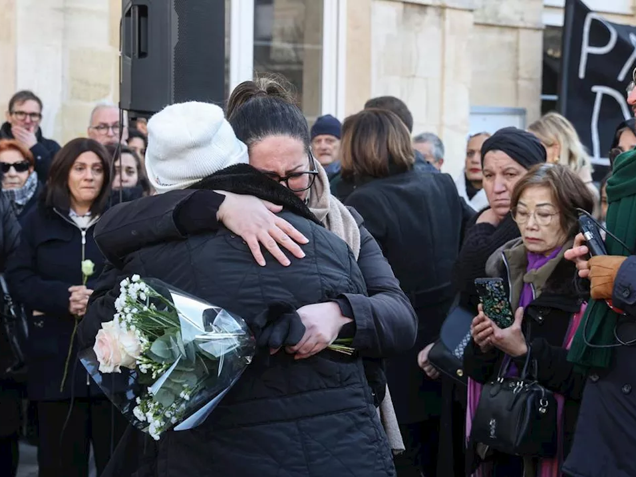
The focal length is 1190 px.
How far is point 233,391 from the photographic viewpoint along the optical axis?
9.16 ft

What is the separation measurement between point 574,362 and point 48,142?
531 centimetres

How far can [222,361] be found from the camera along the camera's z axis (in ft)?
8.80

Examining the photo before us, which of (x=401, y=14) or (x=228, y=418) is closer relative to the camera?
(x=228, y=418)

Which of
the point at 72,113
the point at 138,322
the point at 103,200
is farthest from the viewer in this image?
the point at 72,113

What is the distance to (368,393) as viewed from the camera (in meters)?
2.92

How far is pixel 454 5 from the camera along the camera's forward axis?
36.6 ft

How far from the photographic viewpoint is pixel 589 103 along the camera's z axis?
450 inches

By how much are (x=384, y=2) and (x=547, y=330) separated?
22.1ft

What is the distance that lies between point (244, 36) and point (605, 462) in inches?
287

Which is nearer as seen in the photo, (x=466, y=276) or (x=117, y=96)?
(x=466, y=276)

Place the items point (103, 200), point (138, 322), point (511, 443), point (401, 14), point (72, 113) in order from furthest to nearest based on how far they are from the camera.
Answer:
point (401, 14), point (72, 113), point (103, 200), point (511, 443), point (138, 322)

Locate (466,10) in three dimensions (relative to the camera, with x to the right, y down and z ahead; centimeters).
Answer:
(139, -214, 1123)

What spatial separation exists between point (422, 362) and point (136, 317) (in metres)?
2.85

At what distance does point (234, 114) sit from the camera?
3.12 m

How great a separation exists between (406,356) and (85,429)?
1560 mm

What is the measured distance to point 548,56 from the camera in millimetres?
12666

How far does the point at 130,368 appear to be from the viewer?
2773 mm

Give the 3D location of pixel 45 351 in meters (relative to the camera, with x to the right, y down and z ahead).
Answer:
(-1.31, 0.54, 5.68)

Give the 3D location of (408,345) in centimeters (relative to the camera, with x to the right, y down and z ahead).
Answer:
(23, 28, 307)

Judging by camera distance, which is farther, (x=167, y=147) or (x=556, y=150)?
(x=556, y=150)

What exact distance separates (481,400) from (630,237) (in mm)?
1001

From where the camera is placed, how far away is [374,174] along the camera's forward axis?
5.52m
